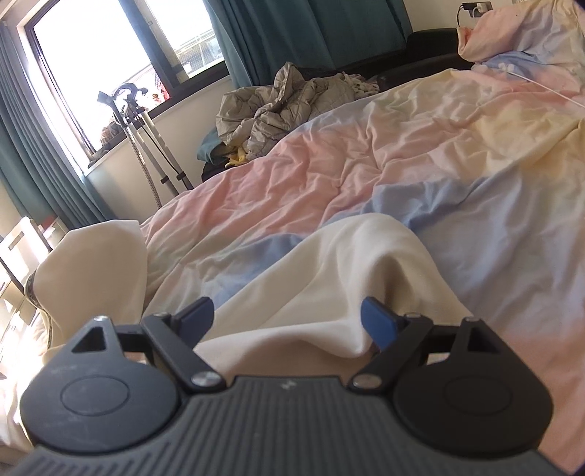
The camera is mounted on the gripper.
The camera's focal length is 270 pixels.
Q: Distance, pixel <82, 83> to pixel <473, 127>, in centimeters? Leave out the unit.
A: 218.6
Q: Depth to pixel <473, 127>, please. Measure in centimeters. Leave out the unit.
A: 39.2
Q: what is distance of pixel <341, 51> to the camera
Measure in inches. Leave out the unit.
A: 53.7
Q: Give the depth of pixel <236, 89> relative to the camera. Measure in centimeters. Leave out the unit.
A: 138.3
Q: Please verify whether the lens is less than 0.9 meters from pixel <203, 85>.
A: Nope.
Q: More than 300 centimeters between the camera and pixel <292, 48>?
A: Nope.
